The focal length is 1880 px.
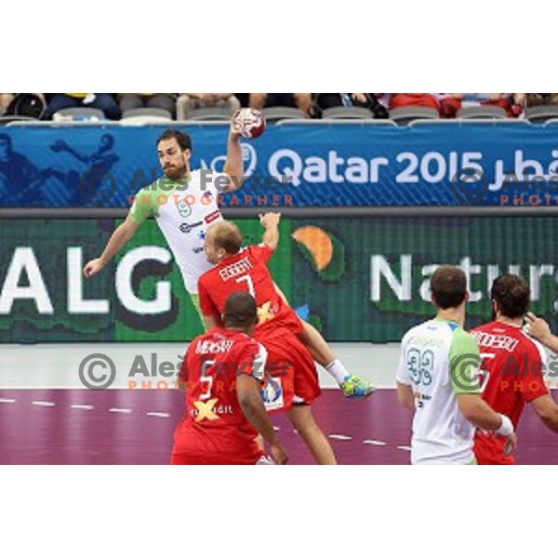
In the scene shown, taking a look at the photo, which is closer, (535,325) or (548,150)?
(535,325)

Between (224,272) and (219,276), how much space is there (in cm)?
5

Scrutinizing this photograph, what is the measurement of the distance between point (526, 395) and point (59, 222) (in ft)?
29.4

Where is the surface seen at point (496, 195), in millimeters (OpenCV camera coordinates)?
(2226, -853, 19297)

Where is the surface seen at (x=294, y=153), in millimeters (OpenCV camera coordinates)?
(158, -1284, 19328)

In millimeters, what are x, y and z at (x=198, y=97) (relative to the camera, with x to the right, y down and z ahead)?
(-921, -2081, 21547)

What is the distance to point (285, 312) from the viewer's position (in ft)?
42.2

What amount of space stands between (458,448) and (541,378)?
0.67 metres

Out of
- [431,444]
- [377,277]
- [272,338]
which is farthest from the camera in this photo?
[377,277]

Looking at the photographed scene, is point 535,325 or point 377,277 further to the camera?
point 377,277

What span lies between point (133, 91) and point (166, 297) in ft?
10.0

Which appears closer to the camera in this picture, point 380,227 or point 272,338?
point 272,338

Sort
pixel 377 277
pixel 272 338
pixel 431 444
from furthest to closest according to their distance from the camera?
pixel 377 277
pixel 272 338
pixel 431 444

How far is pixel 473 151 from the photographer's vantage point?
19.3 metres

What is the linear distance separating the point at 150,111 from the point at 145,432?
288 inches

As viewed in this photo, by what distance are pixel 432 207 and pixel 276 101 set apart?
11.7 feet

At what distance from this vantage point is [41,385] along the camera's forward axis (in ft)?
56.4

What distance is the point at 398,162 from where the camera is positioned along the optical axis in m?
19.3

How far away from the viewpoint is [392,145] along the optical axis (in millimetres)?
19344

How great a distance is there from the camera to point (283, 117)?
69.4ft

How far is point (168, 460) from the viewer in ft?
44.2

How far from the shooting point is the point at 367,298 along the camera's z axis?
18.6 m

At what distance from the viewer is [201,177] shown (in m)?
14.2
